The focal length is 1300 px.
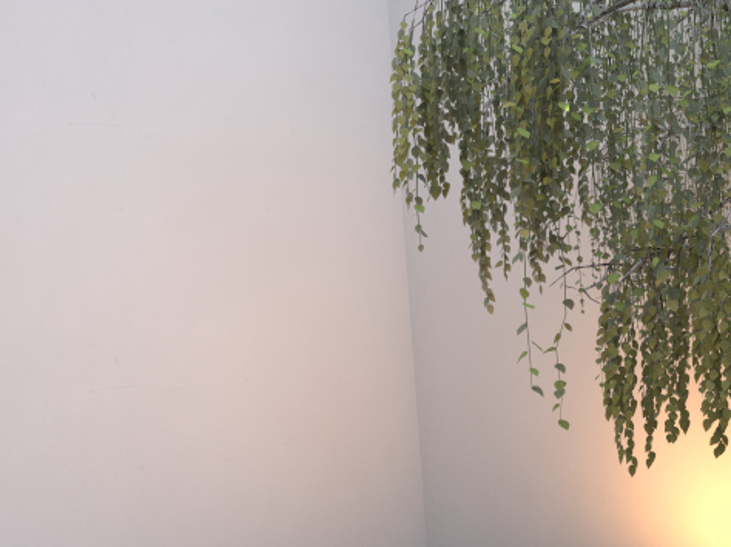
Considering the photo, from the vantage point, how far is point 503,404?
499 cm

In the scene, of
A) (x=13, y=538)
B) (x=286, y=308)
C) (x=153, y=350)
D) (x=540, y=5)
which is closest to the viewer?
(x=540, y=5)

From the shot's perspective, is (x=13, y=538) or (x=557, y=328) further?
(x=557, y=328)

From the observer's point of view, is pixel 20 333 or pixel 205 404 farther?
pixel 205 404

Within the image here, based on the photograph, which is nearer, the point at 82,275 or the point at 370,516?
the point at 82,275

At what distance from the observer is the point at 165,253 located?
15.5ft

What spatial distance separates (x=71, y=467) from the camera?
439 cm

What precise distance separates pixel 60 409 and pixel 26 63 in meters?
1.11

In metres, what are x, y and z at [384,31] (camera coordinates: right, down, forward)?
(0.07, -0.97, 5.48)

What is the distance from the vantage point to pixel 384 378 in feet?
17.3

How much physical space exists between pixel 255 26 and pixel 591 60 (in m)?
2.38

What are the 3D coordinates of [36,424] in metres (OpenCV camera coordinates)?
(-1.03, 0.49, 4.34)

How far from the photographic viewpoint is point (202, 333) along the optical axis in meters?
4.77

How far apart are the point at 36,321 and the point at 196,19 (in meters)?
1.25

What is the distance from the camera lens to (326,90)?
5257 mm

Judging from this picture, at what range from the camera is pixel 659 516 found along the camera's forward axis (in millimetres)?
4406

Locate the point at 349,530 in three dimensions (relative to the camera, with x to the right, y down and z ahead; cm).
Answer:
(-5, 101, 508)

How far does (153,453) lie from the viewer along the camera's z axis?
4.59m

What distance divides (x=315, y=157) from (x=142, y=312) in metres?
0.98

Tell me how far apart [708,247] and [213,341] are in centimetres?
261

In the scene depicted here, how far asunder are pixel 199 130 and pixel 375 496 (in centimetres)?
156

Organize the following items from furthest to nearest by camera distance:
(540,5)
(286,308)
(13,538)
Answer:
(286,308)
(13,538)
(540,5)

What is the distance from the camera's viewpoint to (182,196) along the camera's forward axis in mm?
4788
